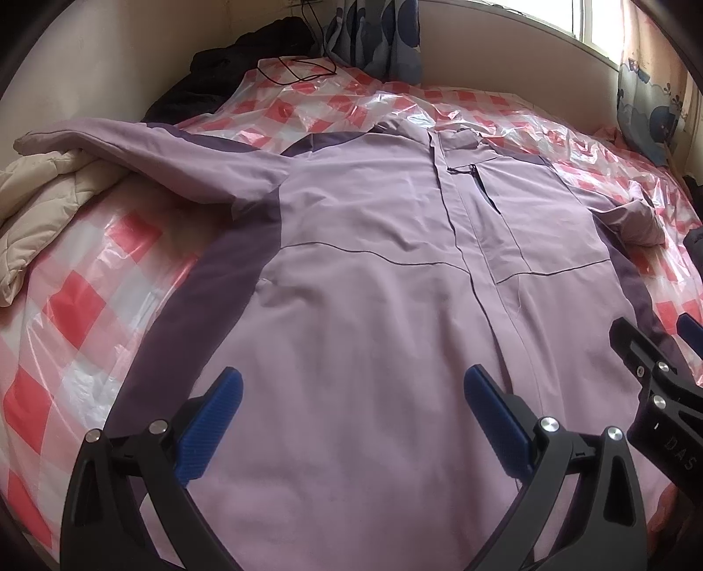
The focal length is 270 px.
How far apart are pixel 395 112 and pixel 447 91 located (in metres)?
0.34

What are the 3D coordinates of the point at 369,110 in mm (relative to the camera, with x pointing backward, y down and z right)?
(-514, -423, 37)

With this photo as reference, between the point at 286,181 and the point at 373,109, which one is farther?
the point at 373,109

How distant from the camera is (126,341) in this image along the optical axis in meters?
0.21

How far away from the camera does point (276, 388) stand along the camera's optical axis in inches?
6.75

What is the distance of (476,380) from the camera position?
10.3 cm

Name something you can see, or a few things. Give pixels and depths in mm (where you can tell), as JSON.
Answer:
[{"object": "plastic-covered checked bed", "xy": [88, 308]}, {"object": "lilac jacket", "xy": [373, 263], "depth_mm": 238}]

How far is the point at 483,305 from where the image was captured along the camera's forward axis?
0.659 ft

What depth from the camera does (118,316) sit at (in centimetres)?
21.0

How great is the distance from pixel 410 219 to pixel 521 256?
0.12 meters

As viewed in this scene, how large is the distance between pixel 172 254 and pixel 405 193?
30.3 centimetres

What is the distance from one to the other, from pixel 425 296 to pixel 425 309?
0.044 feet

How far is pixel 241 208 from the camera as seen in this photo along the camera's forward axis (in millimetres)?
302

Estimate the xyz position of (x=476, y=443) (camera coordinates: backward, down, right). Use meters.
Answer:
(-0.130, 0.085, 0.072)

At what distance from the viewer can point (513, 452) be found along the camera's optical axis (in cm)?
6.7

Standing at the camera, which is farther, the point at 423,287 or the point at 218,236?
the point at 218,236

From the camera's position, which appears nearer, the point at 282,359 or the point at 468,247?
the point at 282,359

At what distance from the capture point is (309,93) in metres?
0.54
